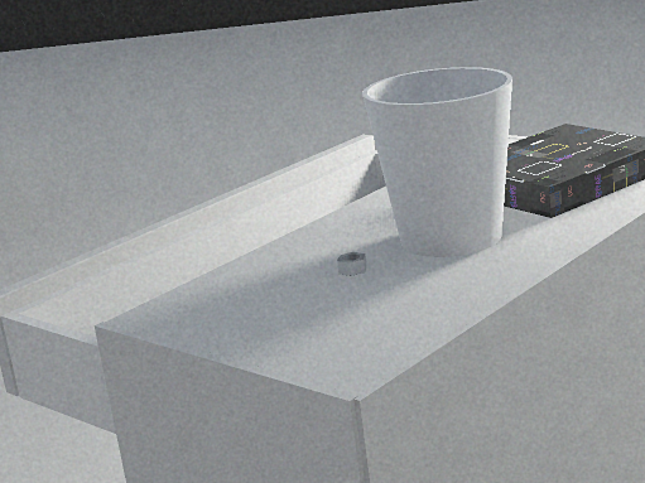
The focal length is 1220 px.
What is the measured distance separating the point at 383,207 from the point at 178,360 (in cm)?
23.4

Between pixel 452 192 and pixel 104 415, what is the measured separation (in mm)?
252

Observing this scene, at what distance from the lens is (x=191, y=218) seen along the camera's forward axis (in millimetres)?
905

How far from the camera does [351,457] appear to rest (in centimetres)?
58.8

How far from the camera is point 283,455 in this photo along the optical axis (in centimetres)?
62.3

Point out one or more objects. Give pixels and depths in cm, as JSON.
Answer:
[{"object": "nut", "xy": [351, 264], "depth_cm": 72.3}, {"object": "cup", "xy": [443, 155], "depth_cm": 70.4}, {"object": "box", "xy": [576, 167], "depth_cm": 79.8}]

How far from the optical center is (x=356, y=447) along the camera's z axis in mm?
584

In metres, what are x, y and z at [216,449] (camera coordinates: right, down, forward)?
(-0.057, 0.113, 0.661)

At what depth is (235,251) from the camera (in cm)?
93.3

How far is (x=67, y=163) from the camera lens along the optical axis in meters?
2.672

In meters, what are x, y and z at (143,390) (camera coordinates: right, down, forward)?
(-0.101, 0.084, 0.690)

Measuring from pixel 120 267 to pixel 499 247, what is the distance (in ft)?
0.893

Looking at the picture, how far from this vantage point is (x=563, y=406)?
0.722m

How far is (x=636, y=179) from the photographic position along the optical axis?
81.9 centimetres
